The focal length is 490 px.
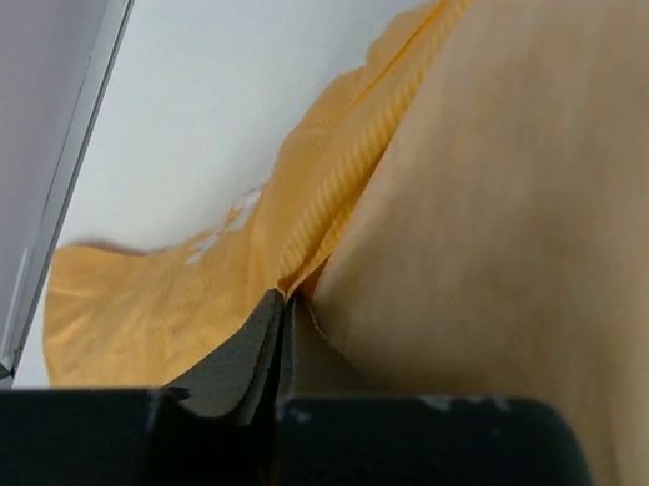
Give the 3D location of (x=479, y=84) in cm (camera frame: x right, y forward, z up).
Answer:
(5.1, 16.4, 5.2)

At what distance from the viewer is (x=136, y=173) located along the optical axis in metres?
0.408

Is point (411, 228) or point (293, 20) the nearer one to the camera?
point (411, 228)

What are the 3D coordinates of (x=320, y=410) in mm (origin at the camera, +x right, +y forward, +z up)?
(0, 33, -11)

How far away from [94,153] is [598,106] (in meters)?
0.399

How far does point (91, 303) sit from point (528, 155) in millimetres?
386

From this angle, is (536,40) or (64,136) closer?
(536,40)

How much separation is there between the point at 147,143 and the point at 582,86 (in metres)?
0.329

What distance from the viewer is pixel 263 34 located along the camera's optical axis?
0.328 meters

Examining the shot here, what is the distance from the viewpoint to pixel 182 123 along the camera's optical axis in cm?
37.5

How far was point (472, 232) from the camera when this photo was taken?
0.156m

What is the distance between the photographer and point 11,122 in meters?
0.398

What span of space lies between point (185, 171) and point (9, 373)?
0.398m

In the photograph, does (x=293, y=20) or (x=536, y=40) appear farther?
(x=293, y=20)

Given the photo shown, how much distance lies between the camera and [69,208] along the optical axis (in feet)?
1.504

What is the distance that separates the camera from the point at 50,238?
1.589 ft

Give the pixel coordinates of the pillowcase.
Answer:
(321, 214)

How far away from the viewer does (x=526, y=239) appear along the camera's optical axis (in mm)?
156
